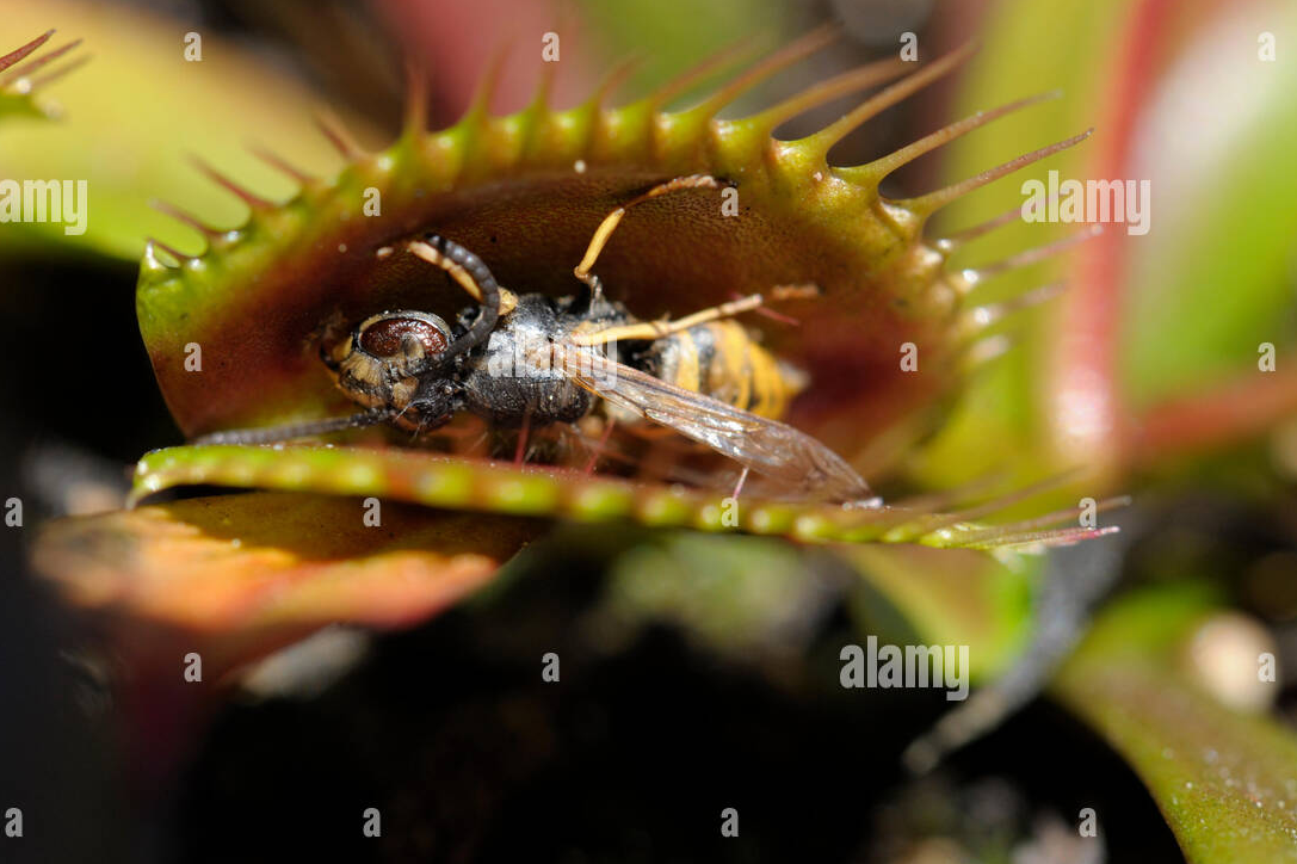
Estimate depth: the trapped wasp. In millimeters, please.
47

